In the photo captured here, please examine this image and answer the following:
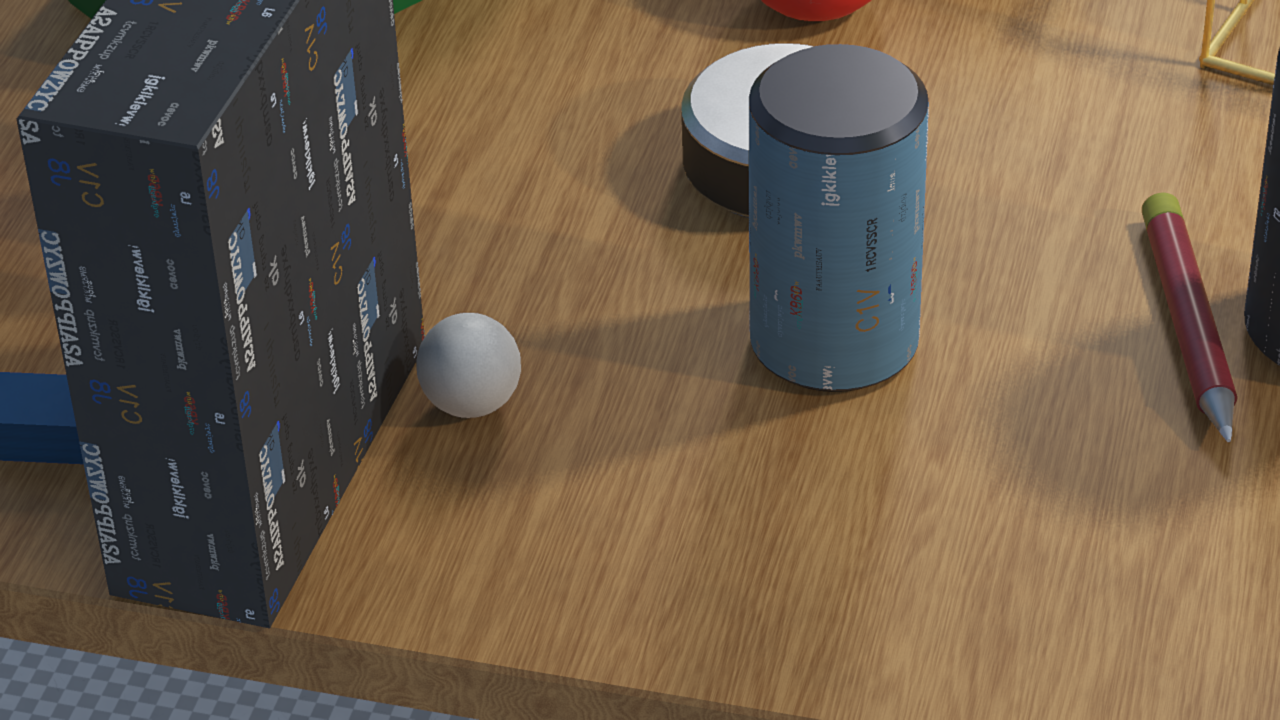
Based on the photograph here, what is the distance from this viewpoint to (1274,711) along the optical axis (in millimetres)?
1075

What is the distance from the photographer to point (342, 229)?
3.664 feet

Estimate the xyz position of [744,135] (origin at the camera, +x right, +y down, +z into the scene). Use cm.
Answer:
(4.2, -9.1, 127.3)

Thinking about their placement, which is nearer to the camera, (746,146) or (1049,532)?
(1049,532)

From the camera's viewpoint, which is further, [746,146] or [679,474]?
[746,146]

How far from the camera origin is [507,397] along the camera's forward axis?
3.898 feet

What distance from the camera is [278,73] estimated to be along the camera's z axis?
1031 millimetres

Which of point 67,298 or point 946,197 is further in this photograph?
point 946,197

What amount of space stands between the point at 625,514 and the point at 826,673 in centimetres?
10.8

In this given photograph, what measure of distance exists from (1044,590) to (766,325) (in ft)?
0.509

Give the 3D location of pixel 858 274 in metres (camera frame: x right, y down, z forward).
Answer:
(0.081, -0.032, 1.163)

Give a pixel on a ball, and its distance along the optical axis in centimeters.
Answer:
(468, 365), 117.3 centimeters

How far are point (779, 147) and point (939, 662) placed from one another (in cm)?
19.4

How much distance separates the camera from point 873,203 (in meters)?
1.143

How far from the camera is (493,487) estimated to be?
117.0 centimetres

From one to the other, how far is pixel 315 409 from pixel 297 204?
89mm

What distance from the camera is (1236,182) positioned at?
1298 mm

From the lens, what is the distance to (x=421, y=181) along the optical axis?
4.309ft

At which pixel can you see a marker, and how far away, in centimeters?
(1190, 311), 121.3 centimeters
